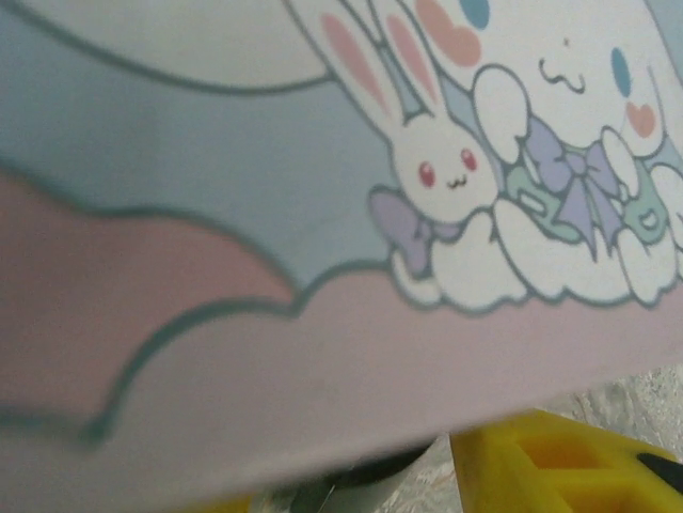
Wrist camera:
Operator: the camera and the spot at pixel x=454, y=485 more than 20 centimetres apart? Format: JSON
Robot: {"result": false}
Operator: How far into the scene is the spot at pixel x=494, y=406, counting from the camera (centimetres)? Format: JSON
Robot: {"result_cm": 5.7}
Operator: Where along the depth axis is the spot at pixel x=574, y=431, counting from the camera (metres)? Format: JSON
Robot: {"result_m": 0.070}
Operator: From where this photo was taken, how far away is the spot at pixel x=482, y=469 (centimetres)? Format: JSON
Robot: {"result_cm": 6.9}
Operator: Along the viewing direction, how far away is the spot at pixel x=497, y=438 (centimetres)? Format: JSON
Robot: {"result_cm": 6.7}
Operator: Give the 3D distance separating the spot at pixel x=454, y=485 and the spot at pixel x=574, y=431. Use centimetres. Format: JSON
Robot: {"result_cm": 7.2}
